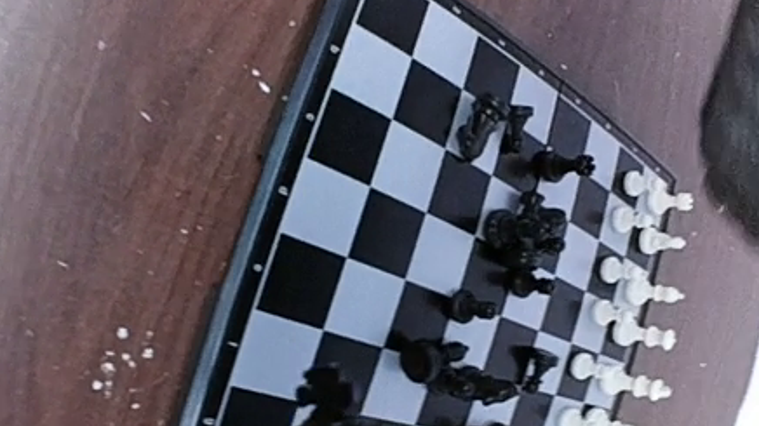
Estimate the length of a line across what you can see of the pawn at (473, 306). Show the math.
Actual size: about 2.2 cm
Edges: (448, 306), (495, 306)
Apparent size = 495 - 448 = 47 px
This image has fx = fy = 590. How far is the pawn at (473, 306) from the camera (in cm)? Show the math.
Distance from the camera = focal length * actual size / apparent size = 590 * 2.2 / 47 = 27.6 cm
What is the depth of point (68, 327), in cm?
20.6
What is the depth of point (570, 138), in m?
0.31
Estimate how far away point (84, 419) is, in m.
0.21
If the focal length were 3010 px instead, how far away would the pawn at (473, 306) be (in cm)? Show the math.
Distance from the camera = focal length * actual size / apparent size = 3010 * 2.2 / 47 = 140.9 cm
